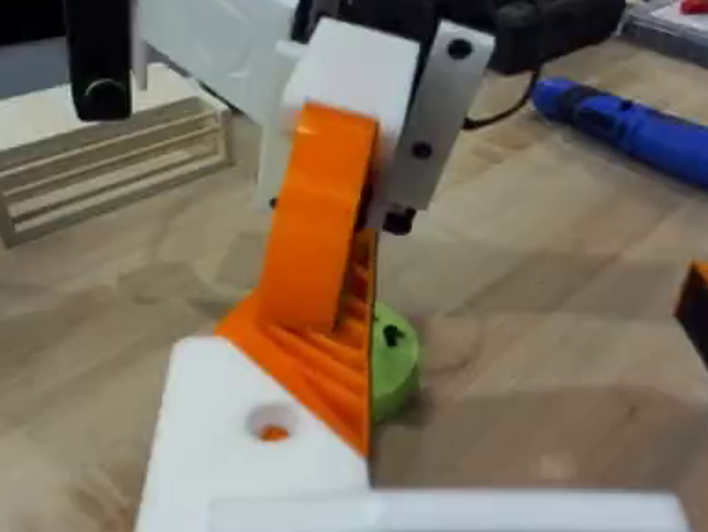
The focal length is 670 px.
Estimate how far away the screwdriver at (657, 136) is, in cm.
55.6
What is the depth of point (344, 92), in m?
0.165
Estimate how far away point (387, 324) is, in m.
0.384
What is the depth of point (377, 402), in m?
0.341
